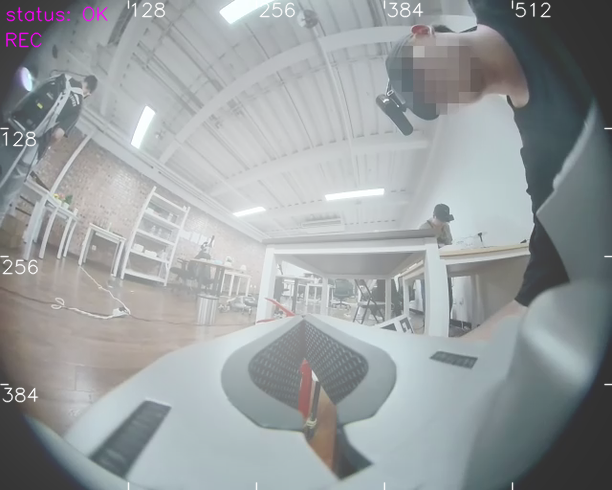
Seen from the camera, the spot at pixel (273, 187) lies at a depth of 12 ft.
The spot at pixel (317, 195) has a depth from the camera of 13 ft.
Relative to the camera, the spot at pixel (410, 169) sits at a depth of 8 ft.
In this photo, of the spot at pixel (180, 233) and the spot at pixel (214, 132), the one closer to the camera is the spot at pixel (214, 132).
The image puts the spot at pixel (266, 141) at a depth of 8 ft.
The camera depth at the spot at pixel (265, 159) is 9 ft.
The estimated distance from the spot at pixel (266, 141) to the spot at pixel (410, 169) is 10 ft.
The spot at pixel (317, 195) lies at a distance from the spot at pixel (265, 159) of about 6 ft.
